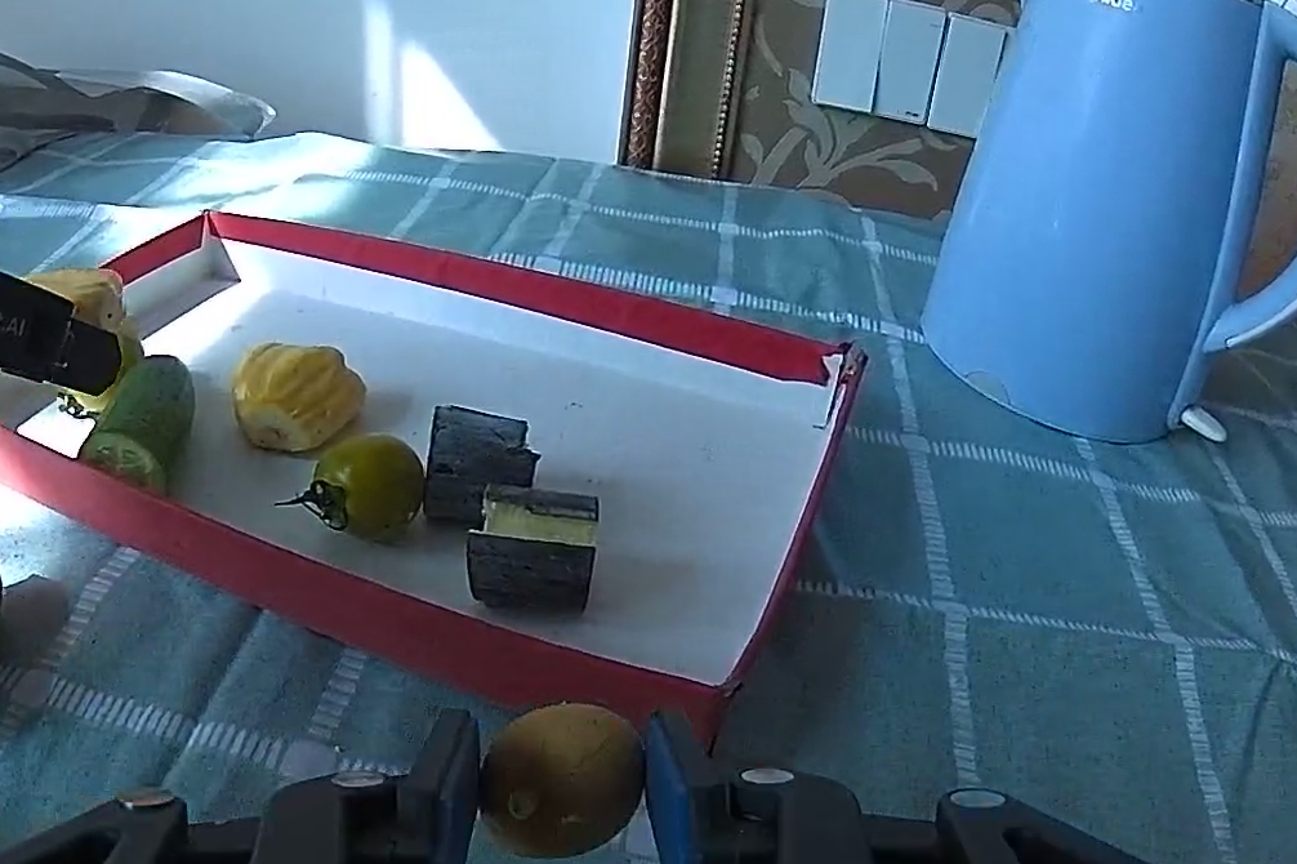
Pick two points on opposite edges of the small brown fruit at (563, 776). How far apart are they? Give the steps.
Physical size ≈ 2.2 cm
Edges: (563, 703), (563, 858)
Apparent size = 858 − 703 = 155 px
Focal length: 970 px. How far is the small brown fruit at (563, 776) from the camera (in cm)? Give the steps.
Depth = focal length × physical size / apparent size = 970 × 2.2 / 155 = 13.8 cm
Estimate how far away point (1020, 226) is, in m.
0.40
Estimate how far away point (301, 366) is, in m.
0.34
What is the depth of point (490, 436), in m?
0.30
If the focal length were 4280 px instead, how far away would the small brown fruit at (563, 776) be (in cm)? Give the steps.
Depth = focal length × physical size / apparent size = 4280 × 2.2 / 155 = 60.7 cm
